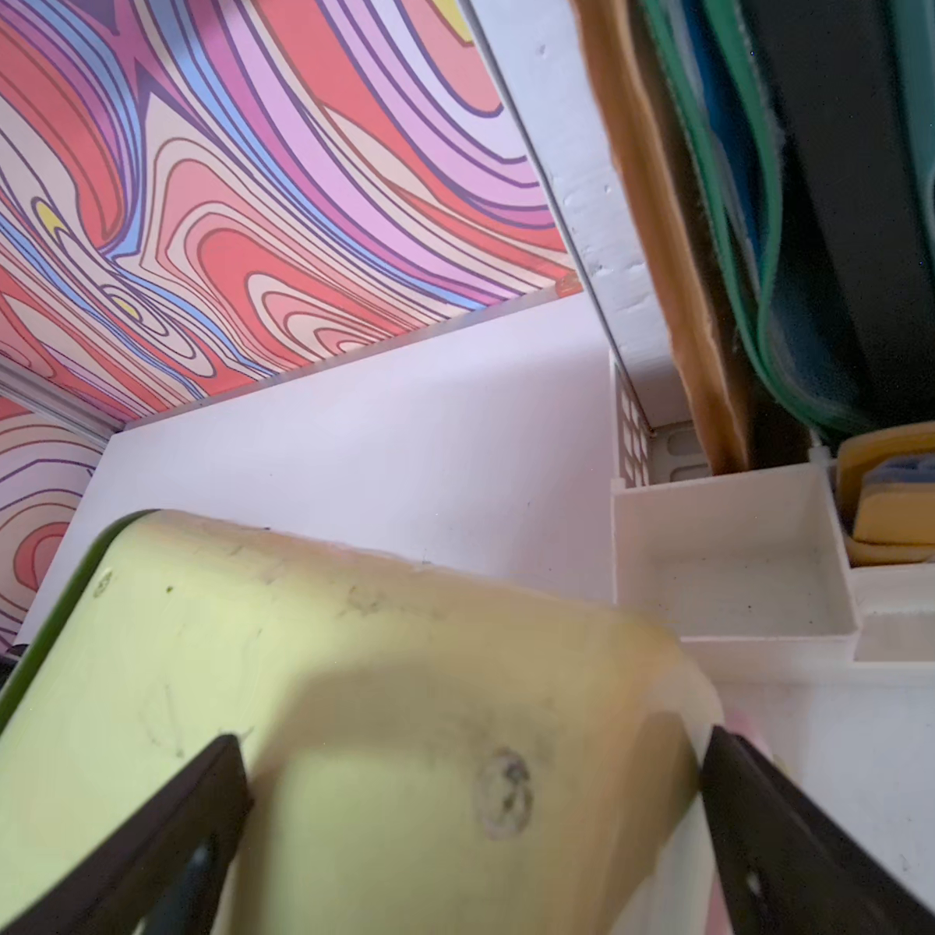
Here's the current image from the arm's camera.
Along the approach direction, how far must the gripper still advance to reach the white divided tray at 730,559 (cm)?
17.0

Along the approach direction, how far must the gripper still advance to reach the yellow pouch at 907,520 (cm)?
9.2

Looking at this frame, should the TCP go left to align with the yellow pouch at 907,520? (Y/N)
N

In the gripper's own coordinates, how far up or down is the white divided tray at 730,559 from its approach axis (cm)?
7.9 down

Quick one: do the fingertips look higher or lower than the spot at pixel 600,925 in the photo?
higher

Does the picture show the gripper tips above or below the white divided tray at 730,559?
below

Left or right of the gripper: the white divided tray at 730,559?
right

